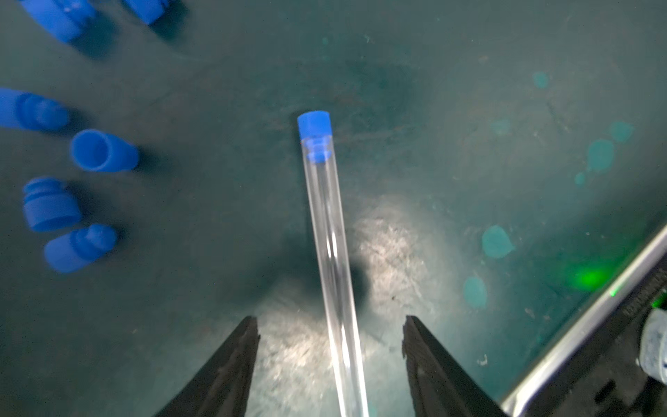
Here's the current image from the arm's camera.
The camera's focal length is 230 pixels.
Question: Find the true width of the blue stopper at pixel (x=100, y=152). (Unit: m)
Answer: The blue stopper at pixel (x=100, y=152): about 0.014 m.

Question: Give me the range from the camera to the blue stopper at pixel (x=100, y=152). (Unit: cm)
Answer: Around 10.0 cm.

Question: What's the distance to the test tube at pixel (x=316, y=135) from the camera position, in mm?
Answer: Roughly 111 mm.

